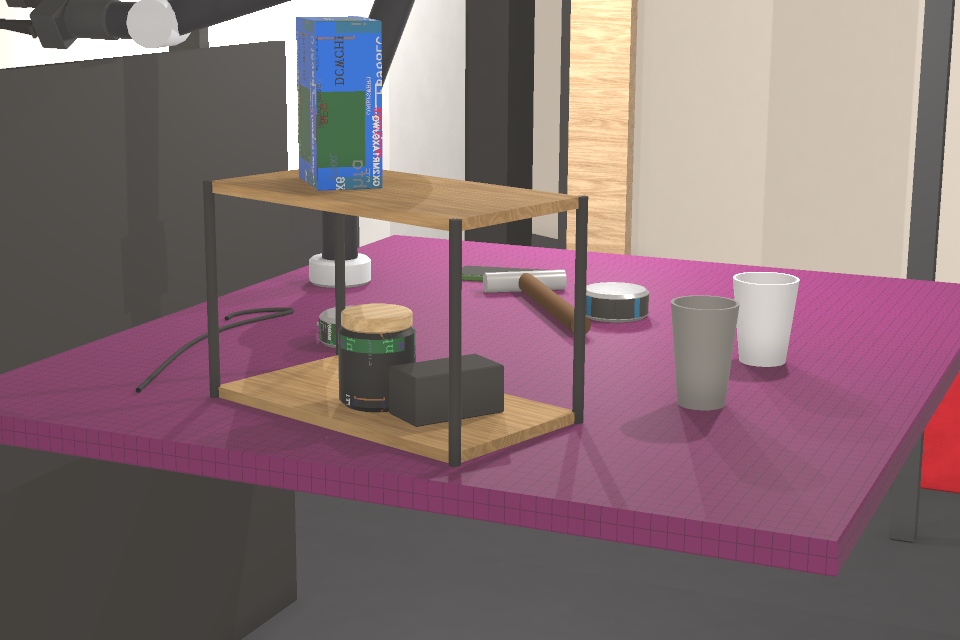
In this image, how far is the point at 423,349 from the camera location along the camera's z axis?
1.88m

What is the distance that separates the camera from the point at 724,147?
18.085ft

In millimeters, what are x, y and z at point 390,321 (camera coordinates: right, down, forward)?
(-87, 1, 1571)

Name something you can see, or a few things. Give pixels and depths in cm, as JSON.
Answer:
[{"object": "box", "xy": [339, 102], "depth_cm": 156.1}, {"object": "block", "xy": [429, 389], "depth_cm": 154.3}]

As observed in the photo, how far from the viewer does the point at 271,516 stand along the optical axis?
273.9 centimetres

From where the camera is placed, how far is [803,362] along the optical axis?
6.018 feet

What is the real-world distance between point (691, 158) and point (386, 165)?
90.47 inches

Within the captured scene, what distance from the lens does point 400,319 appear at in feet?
5.18

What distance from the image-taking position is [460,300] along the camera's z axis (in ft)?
4.70

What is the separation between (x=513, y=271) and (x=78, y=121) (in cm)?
62.6

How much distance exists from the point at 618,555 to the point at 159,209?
1.18 meters

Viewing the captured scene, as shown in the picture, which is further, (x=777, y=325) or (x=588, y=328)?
(x=588, y=328)

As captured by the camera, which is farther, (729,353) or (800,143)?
(800,143)

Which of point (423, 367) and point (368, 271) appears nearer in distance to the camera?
point (423, 367)

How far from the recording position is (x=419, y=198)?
1.53m

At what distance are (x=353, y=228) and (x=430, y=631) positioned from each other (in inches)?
32.54

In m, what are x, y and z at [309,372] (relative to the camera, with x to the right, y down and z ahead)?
(-0.182, 0.056, 1.736)

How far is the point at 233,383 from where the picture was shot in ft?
5.55
